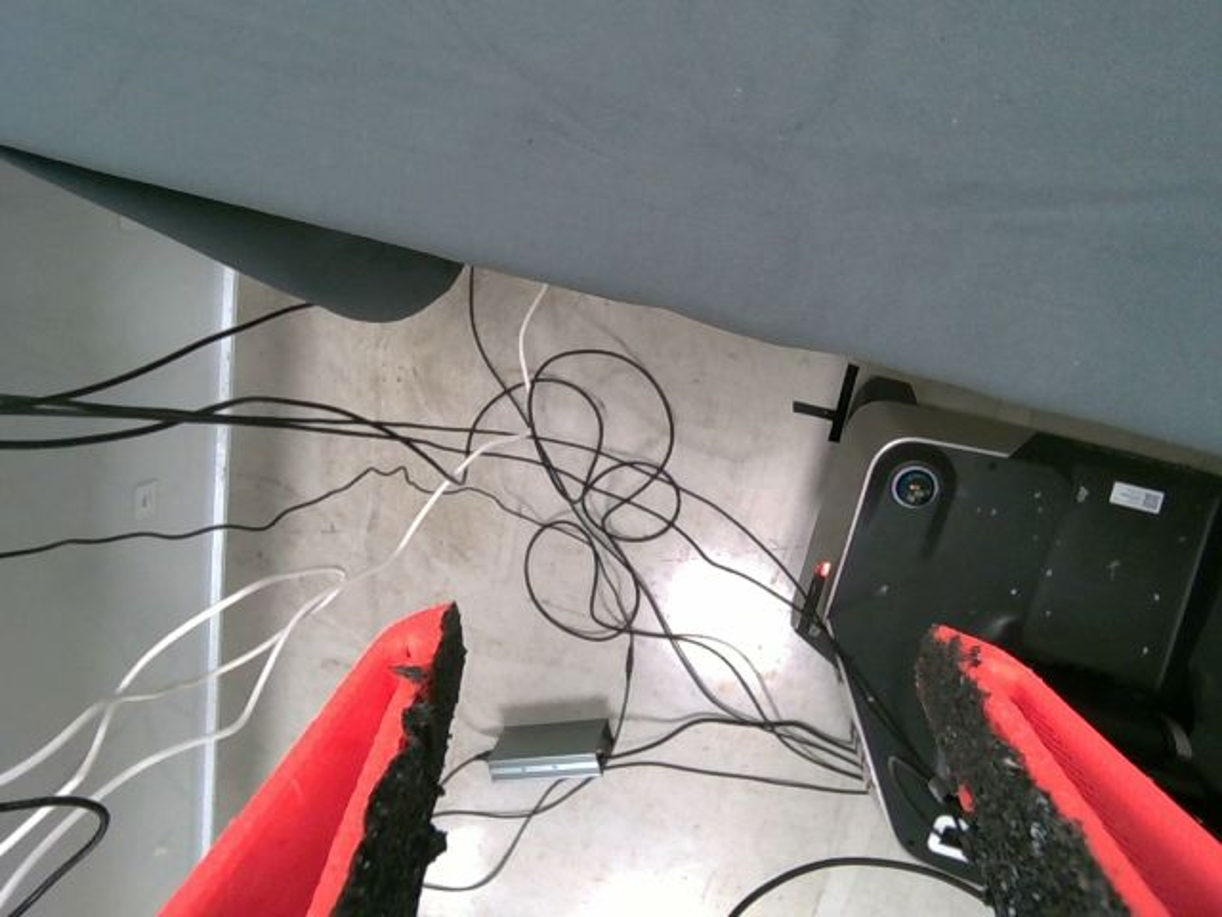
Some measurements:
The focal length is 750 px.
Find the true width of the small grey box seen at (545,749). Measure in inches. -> About 3.7 inches.
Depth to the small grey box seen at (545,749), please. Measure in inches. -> About 53.5 inches.
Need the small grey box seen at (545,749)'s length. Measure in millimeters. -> About 225 millimeters.
